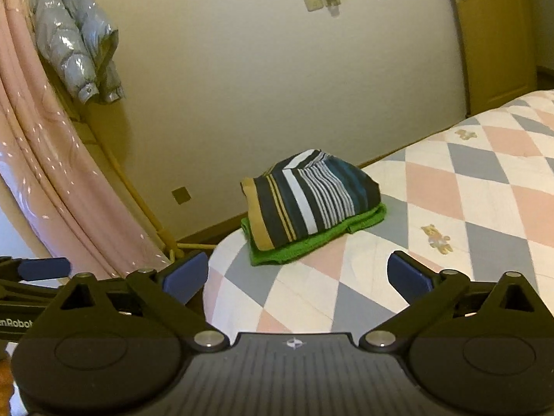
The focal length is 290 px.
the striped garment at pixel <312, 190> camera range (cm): 59.0
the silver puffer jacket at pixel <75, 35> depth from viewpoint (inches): 28.5
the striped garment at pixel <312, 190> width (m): 0.260
